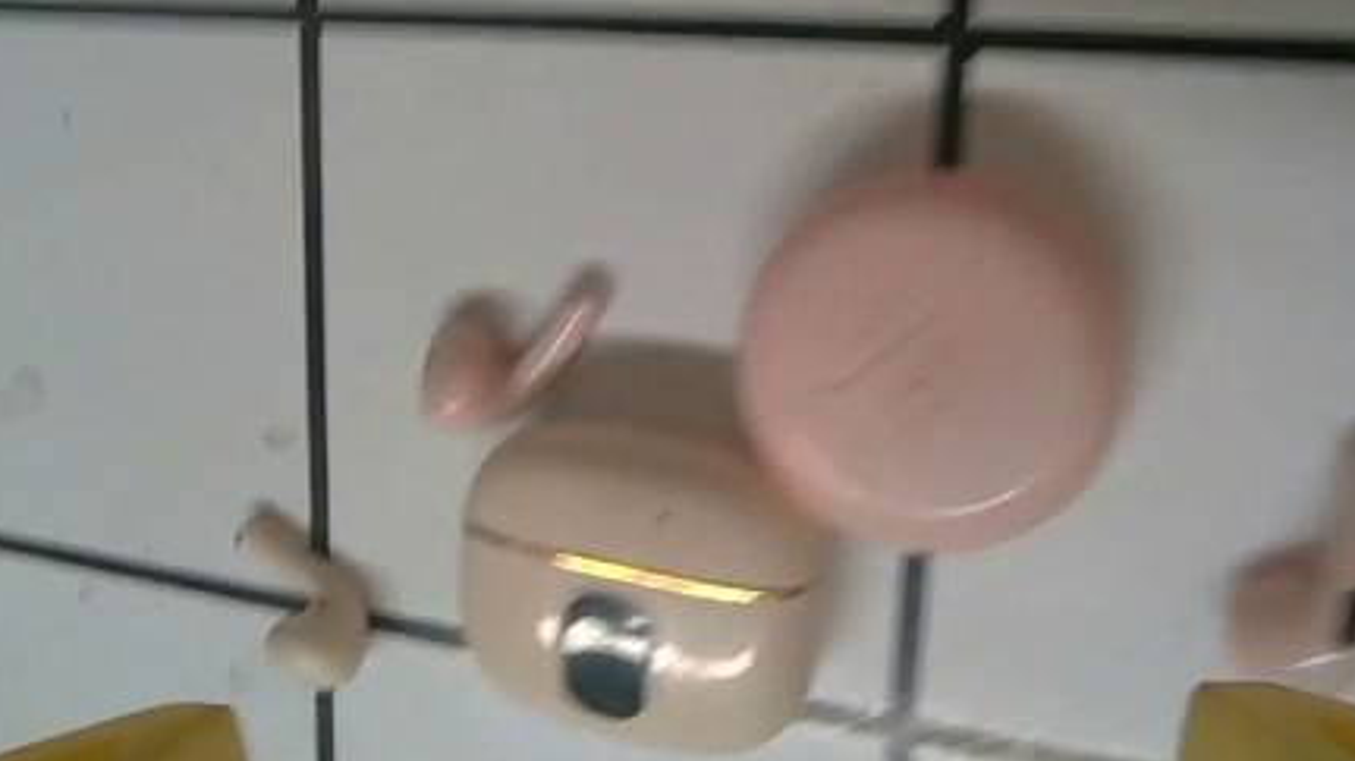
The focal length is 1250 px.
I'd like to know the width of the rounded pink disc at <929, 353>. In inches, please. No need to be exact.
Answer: 2
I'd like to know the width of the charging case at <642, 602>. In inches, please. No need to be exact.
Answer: 2
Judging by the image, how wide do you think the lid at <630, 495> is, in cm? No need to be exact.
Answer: 2
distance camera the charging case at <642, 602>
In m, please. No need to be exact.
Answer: 0.17
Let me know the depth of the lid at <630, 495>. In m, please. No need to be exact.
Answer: 0.17
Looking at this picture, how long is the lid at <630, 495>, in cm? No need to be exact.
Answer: 5
